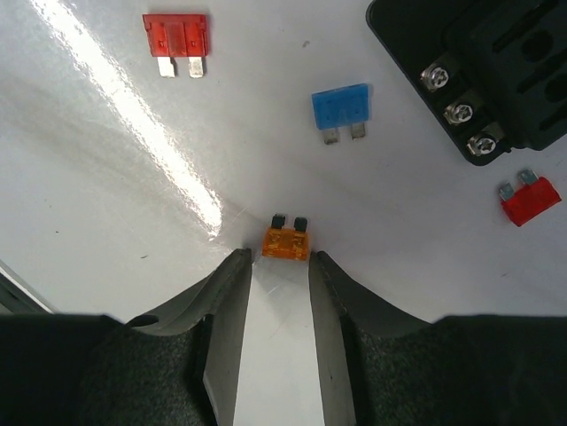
The estimated depth of the spot at pixel (64, 113) from the camera is 12.4 cm.
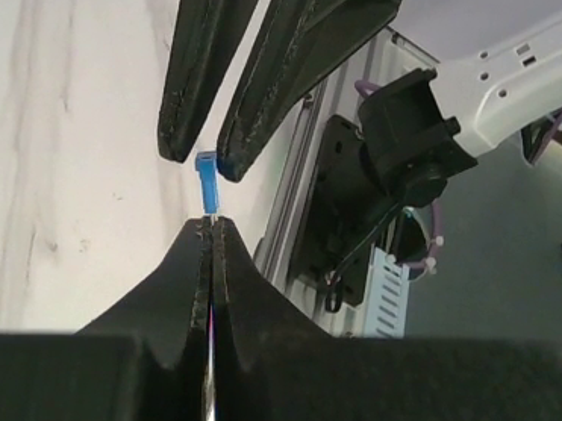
The estimated depth of the spot at pixel (374, 112) from the camera is 48.1 cm.
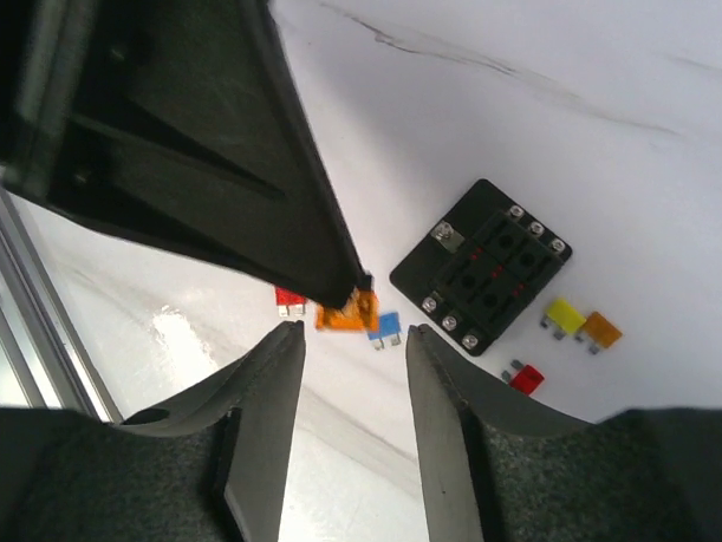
The estimated depth of the spot at pixel (511, 232) from the camera is 25.5 cm.
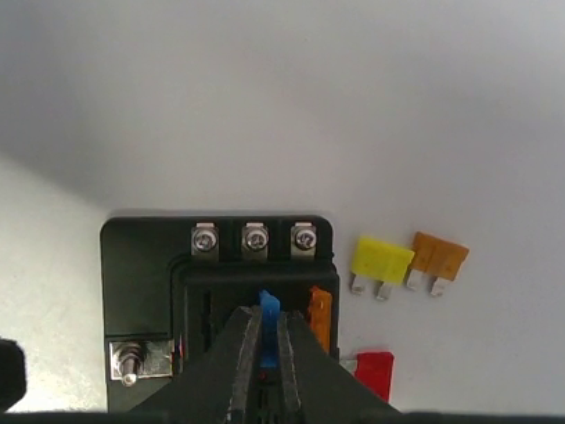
The estimated depth of the spot at pixel (524, 387) from the camera is 19.8 cm.
